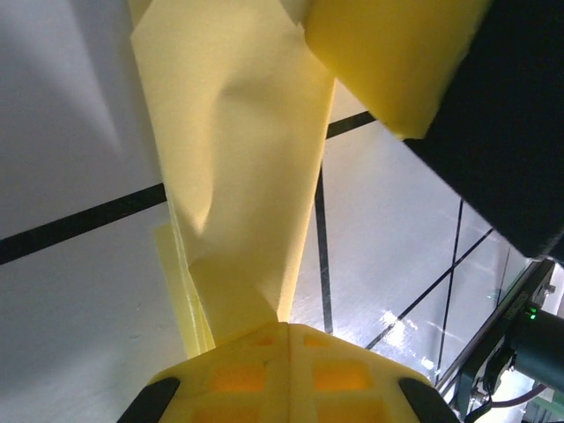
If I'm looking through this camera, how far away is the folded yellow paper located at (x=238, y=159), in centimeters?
Close to 7.7 centimeters.
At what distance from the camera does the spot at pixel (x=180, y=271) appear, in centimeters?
The spot at pixel (x=180, y=271) sits about 7.8 centimeters away.
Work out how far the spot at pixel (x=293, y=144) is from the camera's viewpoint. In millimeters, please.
86 millimeters from the camera.
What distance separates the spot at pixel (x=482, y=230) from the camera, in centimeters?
Roughly 20.9 centimeters.
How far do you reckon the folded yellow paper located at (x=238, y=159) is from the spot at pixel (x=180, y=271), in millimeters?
roughly 28 millimeters
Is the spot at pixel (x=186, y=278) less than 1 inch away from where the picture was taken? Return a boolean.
false
